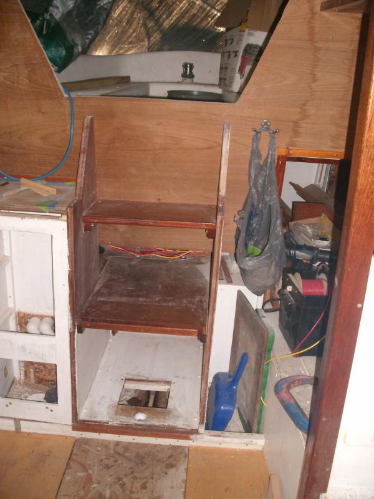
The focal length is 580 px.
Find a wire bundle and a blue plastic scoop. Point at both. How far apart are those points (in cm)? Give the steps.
Wire bundle: pixel (158, 252), depth ≈ 196.4 cm
Blue plastic scoop: pixel (224, 397), depth ≈ 179.7 cm
Offset in the image plane ≈ 49.4 cm
Depth offset = 196.4 − 179.7 = 16.7 cm
Total distance = √(offset in the image plane² + depth offset²) = √(49.4² + 16.7²) = 52.1 cm
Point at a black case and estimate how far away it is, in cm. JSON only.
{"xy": [301, 314], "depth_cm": 166.0}
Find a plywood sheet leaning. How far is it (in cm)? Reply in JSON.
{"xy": [255, 363], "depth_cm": 171.1}
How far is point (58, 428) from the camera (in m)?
1.743
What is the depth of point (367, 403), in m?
1.264
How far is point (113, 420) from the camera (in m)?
1.748
